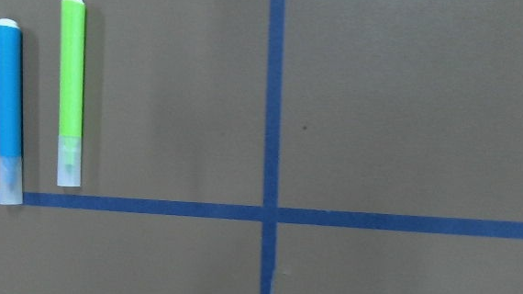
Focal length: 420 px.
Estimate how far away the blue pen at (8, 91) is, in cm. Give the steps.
Real size: about 13.4 cm
Endpoints: (8, 18), (10, 204)
Size in pixels = sqrt((10 - 8)^2 + (204 - 18)^2) = 186 px
Depth = focal length * real size / size in pixels = 420 * 13.4 / 186 = 30.3 cm
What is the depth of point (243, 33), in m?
0.280
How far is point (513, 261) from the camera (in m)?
0.251
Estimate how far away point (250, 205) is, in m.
0.283
